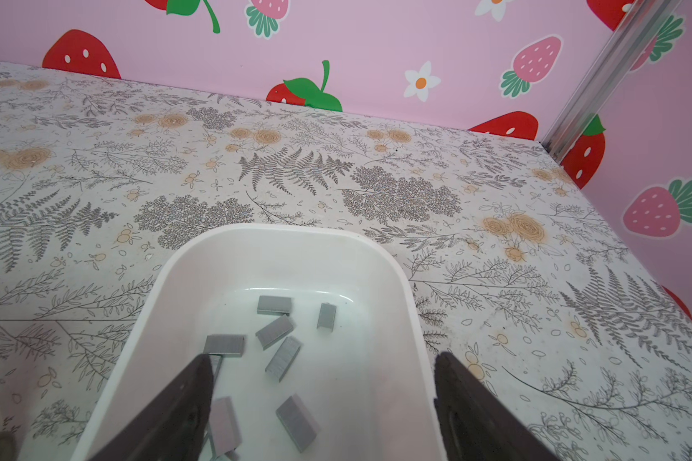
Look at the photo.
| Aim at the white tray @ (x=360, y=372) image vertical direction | down |
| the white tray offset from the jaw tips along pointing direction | 7.2 centimeters |
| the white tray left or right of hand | right |
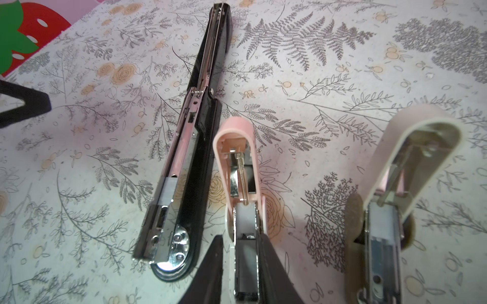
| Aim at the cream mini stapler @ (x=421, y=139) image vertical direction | up |
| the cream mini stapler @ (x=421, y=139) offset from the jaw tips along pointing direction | 0.6 centimeters |
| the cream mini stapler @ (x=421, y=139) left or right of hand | right |
